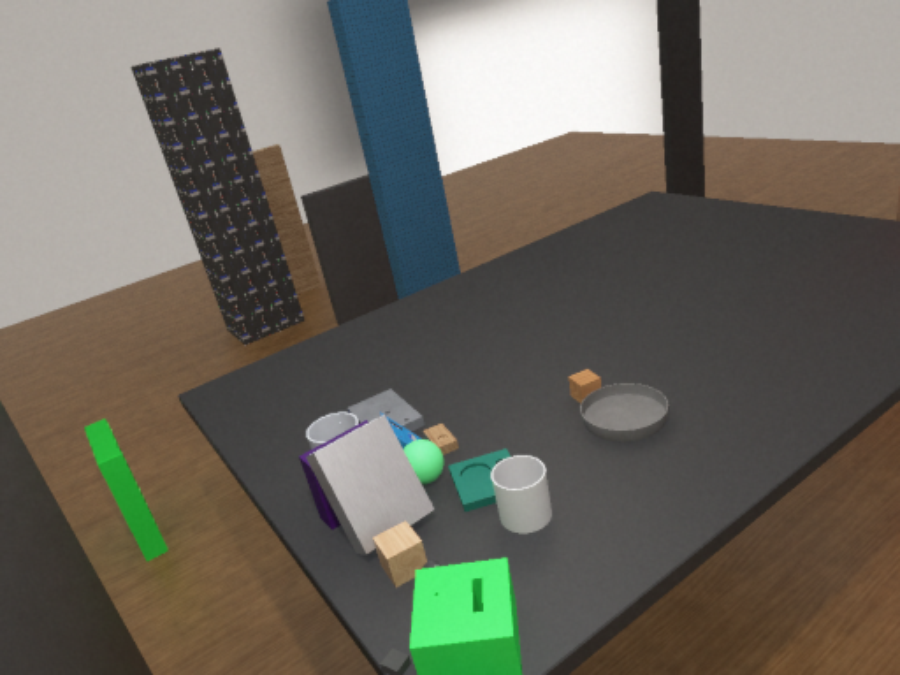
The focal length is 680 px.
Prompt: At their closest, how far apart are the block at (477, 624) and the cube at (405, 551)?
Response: ~5.9 centimetres

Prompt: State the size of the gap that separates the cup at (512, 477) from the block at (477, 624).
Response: ~11.1 centimetres

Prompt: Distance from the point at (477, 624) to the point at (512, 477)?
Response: ~27.1 centimetres

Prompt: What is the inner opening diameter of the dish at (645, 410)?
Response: ~13.2 centimetres

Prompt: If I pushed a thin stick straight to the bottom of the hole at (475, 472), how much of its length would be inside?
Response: ~0.6 centimetres

